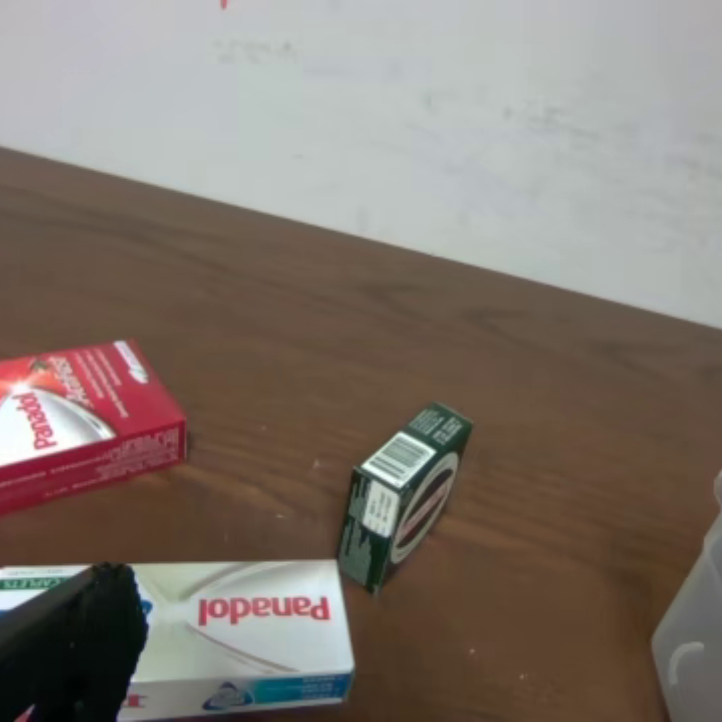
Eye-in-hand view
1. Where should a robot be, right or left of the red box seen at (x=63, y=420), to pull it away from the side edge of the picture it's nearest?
Right.
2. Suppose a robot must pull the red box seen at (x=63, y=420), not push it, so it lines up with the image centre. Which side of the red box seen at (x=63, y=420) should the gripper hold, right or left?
Right.
